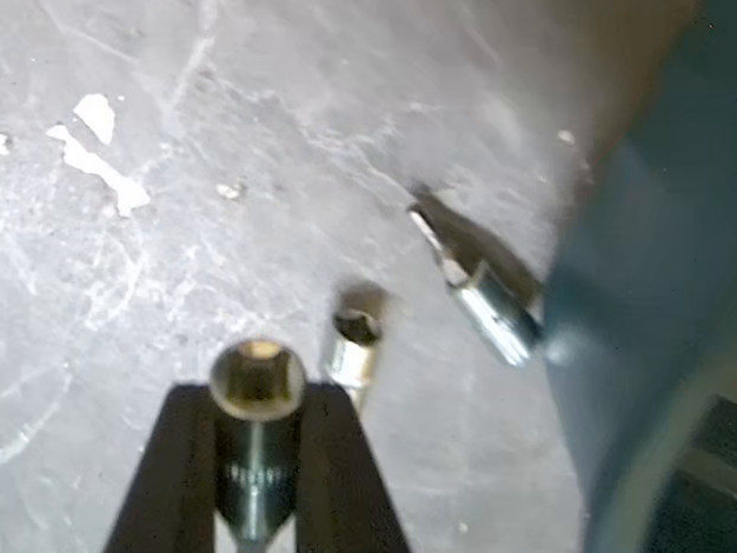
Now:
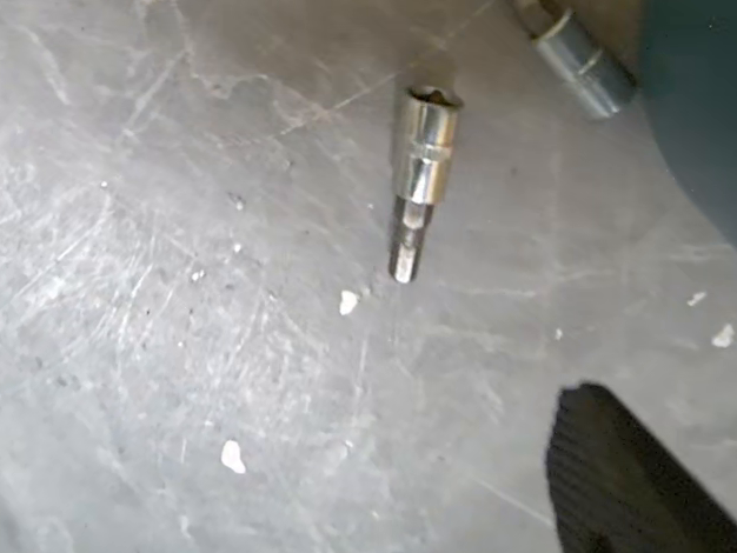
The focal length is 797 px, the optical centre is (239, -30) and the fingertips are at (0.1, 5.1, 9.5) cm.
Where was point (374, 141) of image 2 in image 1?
[306, 351]
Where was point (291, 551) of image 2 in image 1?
out of view
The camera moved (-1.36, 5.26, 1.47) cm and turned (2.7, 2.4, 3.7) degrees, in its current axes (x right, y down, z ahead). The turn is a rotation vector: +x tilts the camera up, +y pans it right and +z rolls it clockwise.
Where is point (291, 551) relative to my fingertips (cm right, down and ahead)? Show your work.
Match in image 1: out of view, so can't triangulate
Depth ≈ 16.4 cm
Right of the camera ≈ 1.0 cm
Down from the camera ≈ 11.2 cm
Offset = (right, down, depth) - fingertips = (1.0, 11.2, 16.4) - (0.1, 5.1, 9.5) = (0.9, 6.1, 6.9) cm
Would the fingertips close on that exact spot? no
